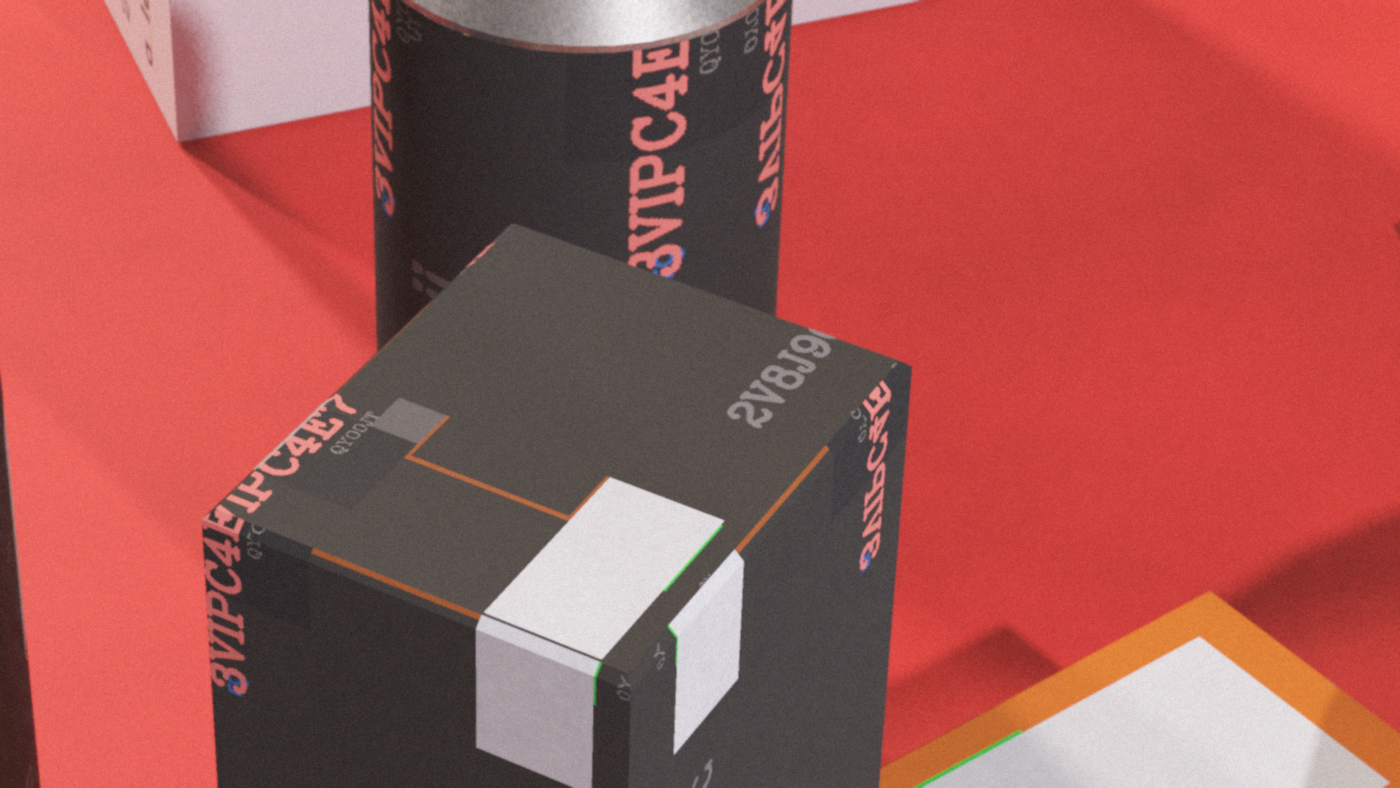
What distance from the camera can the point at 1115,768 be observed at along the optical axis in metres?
0.514

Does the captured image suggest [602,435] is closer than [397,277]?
Yes

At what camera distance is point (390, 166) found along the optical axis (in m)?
0.504

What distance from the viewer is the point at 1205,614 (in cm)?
53.8

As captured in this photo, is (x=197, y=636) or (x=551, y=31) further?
(x=197, y=636)

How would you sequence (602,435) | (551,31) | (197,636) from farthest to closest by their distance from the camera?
(197,636) > (551,31) > (602,435)

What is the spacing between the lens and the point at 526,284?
0.329 meters

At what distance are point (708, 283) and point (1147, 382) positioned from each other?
0.154 m

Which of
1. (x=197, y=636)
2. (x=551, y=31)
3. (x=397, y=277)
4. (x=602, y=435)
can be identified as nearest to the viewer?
(x=602, y=435)

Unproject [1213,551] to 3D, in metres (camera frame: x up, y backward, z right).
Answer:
(-0.024, -0.610, 0.078)

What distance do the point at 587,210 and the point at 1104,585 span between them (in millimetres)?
143

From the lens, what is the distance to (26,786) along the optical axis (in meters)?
0.440

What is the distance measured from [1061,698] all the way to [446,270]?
0.098 meters

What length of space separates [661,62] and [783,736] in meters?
0.170

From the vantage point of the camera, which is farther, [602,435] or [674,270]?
[674,270]

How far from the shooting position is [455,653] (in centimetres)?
29.9

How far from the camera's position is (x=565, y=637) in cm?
29.5

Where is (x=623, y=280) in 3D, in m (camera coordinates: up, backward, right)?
(0.009, -0.330, -0.006)

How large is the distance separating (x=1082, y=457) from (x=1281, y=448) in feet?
0.104

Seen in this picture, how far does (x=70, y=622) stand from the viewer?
0.589m

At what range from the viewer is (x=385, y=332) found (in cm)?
52.3

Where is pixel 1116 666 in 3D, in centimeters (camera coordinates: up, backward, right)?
(-3.6, -52.9, 5.5)
